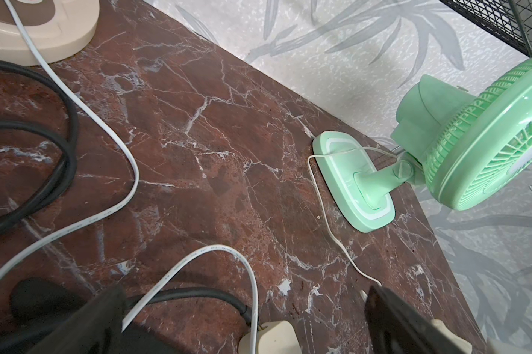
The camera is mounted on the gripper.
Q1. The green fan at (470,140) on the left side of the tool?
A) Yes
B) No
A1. B) No

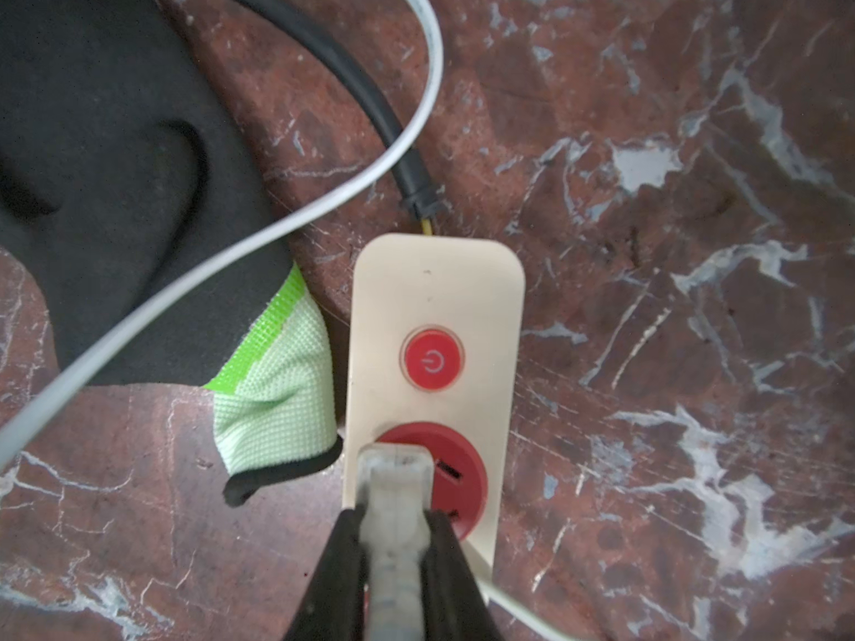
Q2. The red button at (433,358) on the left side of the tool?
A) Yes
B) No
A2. B) No

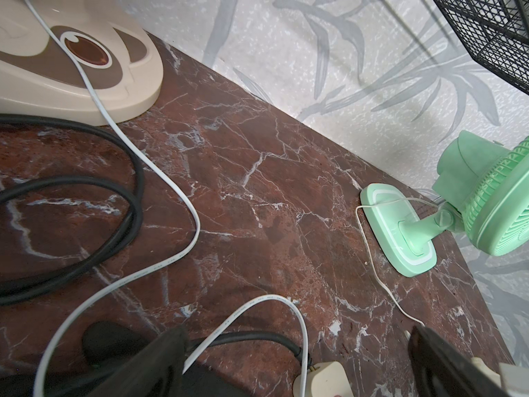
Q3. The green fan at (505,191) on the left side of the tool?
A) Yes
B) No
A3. B) No

